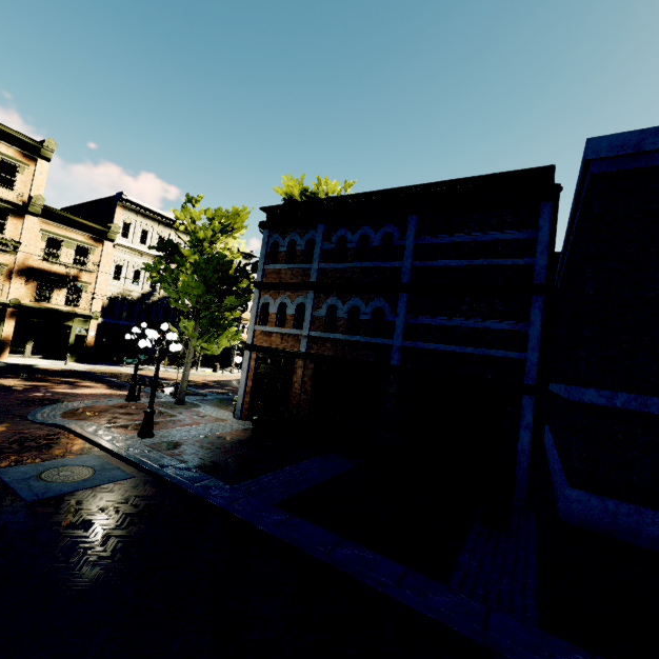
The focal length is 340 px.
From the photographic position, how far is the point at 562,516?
8783 millimetres

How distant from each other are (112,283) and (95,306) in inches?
105

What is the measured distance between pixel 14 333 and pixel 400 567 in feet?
98.3

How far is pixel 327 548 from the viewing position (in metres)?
6.07

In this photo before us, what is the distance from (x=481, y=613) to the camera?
4.98m

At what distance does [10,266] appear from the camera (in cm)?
2277

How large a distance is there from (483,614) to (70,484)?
326 inches

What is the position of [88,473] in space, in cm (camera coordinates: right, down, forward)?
(-571, 340, 803)

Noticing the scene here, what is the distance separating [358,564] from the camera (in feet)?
18.8

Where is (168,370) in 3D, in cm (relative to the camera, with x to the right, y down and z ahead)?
(-1441, 361, 3030)

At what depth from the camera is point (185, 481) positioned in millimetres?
7985

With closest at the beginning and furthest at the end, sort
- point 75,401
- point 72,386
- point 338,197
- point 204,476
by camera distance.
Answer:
point 204,476, point 338,197, point 75,401, point 72,386

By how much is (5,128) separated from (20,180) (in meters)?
3.04

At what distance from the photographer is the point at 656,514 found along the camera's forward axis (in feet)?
25.9

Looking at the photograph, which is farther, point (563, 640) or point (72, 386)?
point (72, 386)

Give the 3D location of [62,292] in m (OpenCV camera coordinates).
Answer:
(-20.08, -2.84, 25.38)

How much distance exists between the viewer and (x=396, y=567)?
5784 millimetres

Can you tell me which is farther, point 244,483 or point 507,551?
point 244,483

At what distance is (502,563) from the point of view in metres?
6.37

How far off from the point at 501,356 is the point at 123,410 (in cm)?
1439

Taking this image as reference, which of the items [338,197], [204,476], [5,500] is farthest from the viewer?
[338,197]

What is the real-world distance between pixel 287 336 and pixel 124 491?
8.03 meters
